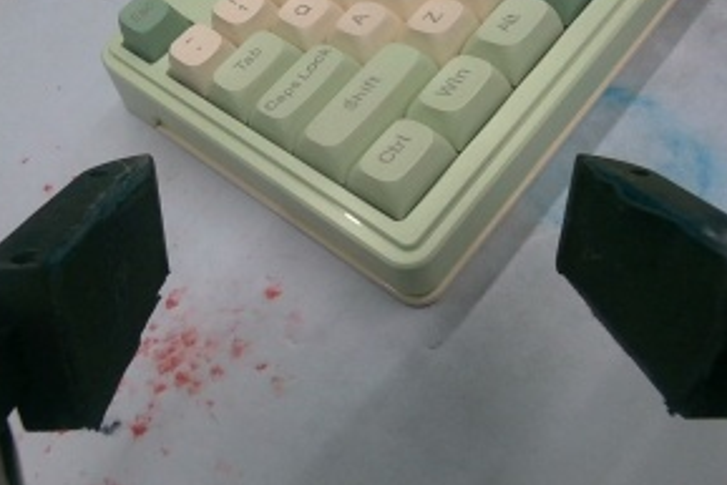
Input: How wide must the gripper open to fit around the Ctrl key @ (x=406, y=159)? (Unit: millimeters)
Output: 22 millimeters.
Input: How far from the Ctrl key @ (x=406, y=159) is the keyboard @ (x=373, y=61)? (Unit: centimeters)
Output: 3 centimeters.
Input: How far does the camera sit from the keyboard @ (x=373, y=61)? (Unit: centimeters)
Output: 15 centimeters.
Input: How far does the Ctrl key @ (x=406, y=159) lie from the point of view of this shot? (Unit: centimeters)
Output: 13 centimeters.
